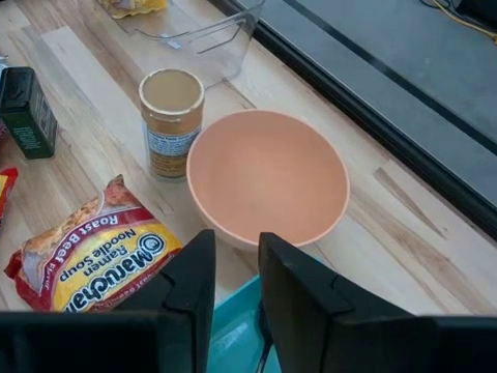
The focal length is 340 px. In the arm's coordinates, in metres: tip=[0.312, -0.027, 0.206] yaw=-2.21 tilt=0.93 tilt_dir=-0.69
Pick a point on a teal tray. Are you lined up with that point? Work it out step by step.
Teal tray: pixel (235, 345)
Going straight down, the gripper lands at: (203, 344)
Offset right in the image ≈ 0.028 m
Offset up in the image ≈ -0.002 m
Image right, in the arm's axes = (cos(yaw), sin(yaw)) = (cos(-2.21), sin(-2.21)) = (-0.597, -0.803)
Image up, in the arm's axes = (-sin(yaw), cos(yaw)) = (0.803, -0.597)
Move = offset right × image right + offset up × image up = 0.028 × (-0.597, -0.803) + (-0.002) × (0.803, -0.597) = (-0.018, -0.021) m
New position = tip + move = (0.312, -0.027) + (-0.018, -0.021) = (0.294, -0.048) m
Distance to move = √((-0.018)² + (-0.021)²) = 0.028 m
Lined up (within 0.02 m)? 0.028 ≥ 0.02, so no
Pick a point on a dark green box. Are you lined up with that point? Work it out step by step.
Dark green box: pixel (22, 104)
Going straight down, the gripper lands at: (203, 344)
Offset right in the image ≈ -0.176 m
Offset up in the image ≈ 0.191 m
Image right, in the arm's axes = (cos(yaw), sin(yaw)) = (cos(-2.21), sin(-2.21)) = (-0.597, -0.803)
Image up, in the arm's axes = (-sin(yaw), cos(yaw)) = (0.803, -0.597)
Move = offset right × image right + offset up × image up = -0.176 × (-0.597, -0.803) + 0.191 × (0.803, -0.597) = (0.258, 0.027) m
New position = tip + move = (0.312, -0.027) + (0.258, 0.027) = (0.570, 0.000) m
Distance to move = √(0.258² + 0.027²) = 0.259 m
Lined up (within 0.02 m)? 0.259 ≥ 0.02, so no
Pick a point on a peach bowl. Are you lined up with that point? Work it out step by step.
Peach bowl: pixel (267, 174)
Going straight down, the gripper lands at: (203, 344)
Offset right in the image ≈ 0.068 m
Offset up in the image ≈ 0.168 m
Image right, in the arm's axes = (cos(yaw), sin(yaw)) = (cos(-2.21), sin(-2.21)) = (-0.597, -0.803)
Image up, in the arm's axes = (-sin(yaw), cos(yaw)) = (0.803, -0.597)
Move = offset right × image right + offset up × image up = 0.068 × (-0.597, -0.803) + 0.168 × (0.803, -0.597) = (0.094, -0.155) m
New position = tip + move = (0.312, -0.027) + (0.094, -0.155) = (0.406, -0.182) m
Distance to move = √(0.094² + (-0.155)²) = 0.181 m
Lined up (within 0.02 m)? 0.181 ≥ 0.02, so no
